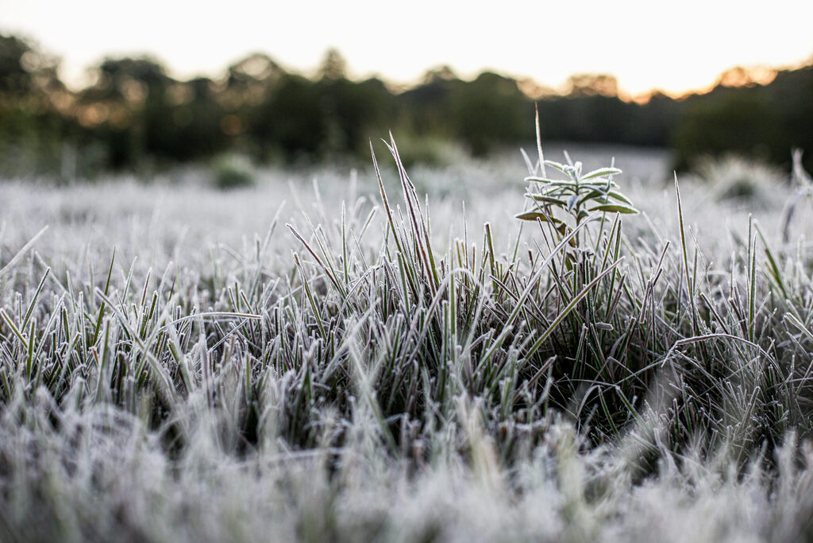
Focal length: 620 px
Seen from the camera, the clump of grass at pixel x=741, y=180 lies at a depth of 271.3 centimetres.
Seen from the camera, point x=74, y=267 lies at a depth of 117.9 centimetres.
Seen from the camera, point x=145, y=381 lies at a depth of 91.4 centimetres.
Seen from the camera, point x=656, y=328 lies at a depth of 98.2 centimetres.
Seen from the camera, point x=64, y=344 lies at a depth of 94.6 centimetres.
The clump of grass at pixel x=741, y=180 and point x=74, y=267 are 261.7 centimetres apart.
